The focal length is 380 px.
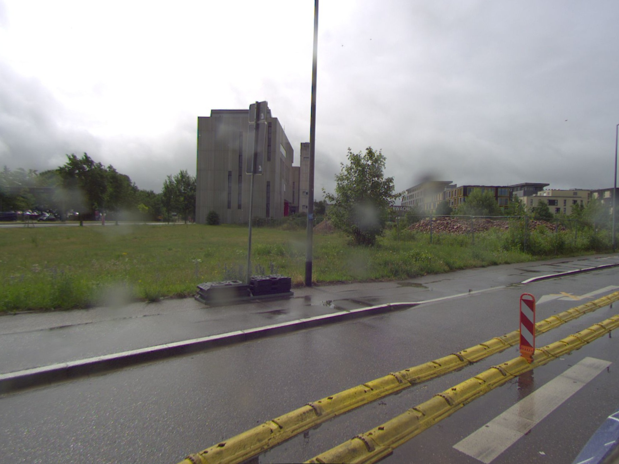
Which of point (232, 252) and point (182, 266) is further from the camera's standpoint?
point (232, 252)

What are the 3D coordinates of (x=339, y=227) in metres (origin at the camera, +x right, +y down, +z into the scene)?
(1.57, -0.25, 20.03)

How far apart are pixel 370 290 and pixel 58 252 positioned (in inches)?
556

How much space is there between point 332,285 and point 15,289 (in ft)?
19.2

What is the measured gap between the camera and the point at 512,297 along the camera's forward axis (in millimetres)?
8348

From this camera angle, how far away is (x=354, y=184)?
21.7m

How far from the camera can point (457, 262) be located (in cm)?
1340

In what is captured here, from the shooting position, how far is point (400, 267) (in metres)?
11.4

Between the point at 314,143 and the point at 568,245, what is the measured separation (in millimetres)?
18925

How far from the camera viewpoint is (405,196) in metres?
20.2

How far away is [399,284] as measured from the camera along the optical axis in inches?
430

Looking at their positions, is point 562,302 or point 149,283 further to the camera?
point 562,302

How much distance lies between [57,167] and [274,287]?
5998 centimetres

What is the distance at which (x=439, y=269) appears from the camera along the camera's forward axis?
1215cm

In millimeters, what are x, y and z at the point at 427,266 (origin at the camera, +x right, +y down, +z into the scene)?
(3711, 1058, 12019)

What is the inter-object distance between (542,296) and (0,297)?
10.2 m

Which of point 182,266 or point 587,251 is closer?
point 182,266

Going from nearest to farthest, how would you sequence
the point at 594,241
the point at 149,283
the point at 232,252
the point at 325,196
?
the point at 149,283 < the point at 232,252 < the point at 325,196 < the point at 594,241

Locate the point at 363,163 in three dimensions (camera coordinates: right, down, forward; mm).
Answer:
(2755, -3326, 19401)

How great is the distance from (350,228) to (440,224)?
23.5 m

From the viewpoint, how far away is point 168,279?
8.38 metres

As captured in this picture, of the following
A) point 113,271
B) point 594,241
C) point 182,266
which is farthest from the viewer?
point 594,241

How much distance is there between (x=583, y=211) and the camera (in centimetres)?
5701
